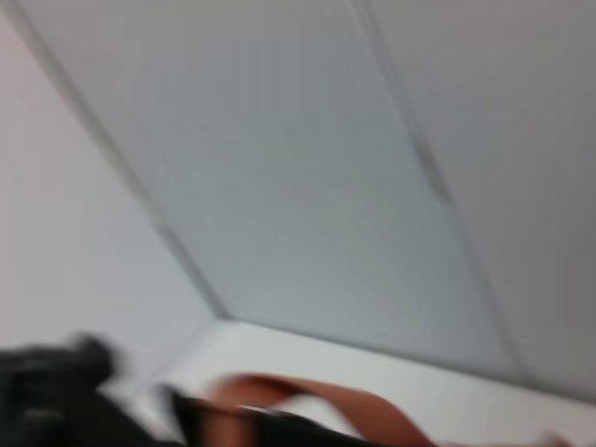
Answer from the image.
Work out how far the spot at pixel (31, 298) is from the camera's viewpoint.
0.696 m
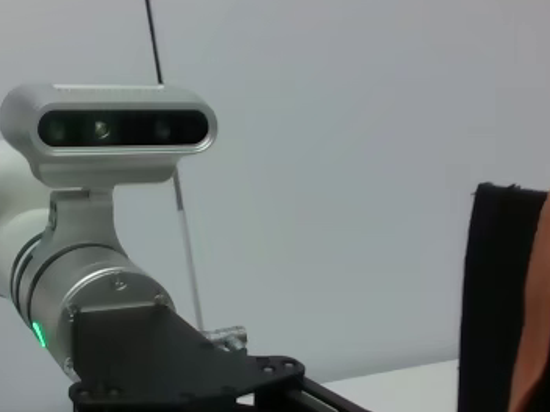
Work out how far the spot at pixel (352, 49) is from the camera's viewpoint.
0.806 m
